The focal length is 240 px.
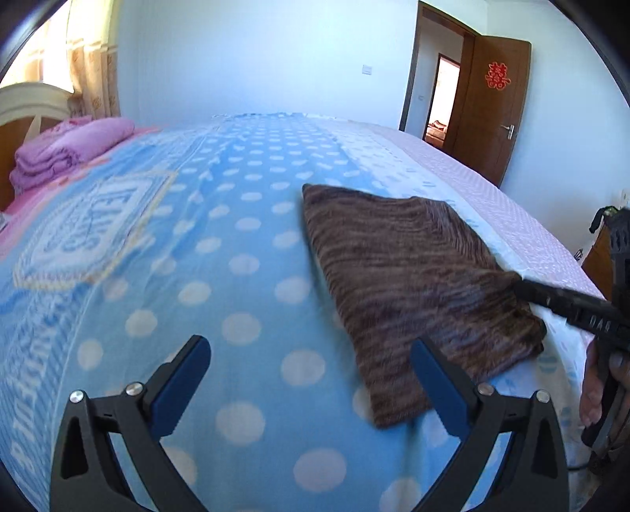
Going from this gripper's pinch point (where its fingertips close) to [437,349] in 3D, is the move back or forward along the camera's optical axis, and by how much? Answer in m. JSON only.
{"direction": "back", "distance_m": 0.044}

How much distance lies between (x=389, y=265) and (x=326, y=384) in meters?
0.115

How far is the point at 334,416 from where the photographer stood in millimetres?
131

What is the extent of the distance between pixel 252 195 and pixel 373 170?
267 millimetres

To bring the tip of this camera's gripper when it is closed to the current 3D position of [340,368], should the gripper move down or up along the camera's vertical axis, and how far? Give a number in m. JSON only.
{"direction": "down", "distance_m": 0.035}

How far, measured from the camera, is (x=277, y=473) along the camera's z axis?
0.329 feet

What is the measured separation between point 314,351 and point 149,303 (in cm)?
14.7

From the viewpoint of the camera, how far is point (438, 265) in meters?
0.209

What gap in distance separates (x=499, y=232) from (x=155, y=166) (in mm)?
727

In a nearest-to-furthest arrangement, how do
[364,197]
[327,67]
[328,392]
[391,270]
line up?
[328,392]
[391,270]
[364,197]
[327,67]

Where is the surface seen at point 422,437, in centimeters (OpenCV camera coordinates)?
(7.4, 11.0, 11.5)

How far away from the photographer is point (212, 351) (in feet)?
0.519

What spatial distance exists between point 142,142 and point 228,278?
76.7 centimetres

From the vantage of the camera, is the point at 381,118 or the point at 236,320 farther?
the point at 381,118

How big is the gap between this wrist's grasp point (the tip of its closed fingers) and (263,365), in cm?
5.1

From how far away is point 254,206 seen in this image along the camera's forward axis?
31.4 centimetres

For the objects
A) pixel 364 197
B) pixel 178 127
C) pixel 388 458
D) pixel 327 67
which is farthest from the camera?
pixel 327 67

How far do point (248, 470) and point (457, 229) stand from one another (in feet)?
1.045

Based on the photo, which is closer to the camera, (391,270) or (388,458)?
(388,458)

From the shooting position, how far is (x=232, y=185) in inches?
14.30

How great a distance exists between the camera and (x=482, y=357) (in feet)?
0.508

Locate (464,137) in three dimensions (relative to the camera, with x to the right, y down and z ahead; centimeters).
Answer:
(175.0, -146.2, 199.1)

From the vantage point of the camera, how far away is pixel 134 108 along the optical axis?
1344 mm

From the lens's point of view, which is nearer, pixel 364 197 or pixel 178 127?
pixel 364 197

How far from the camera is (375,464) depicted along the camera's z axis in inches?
4.12

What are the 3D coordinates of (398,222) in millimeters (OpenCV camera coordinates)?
(105, -53, 263)

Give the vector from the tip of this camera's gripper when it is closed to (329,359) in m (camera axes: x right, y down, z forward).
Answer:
(0.016, 0.030, 0.031)
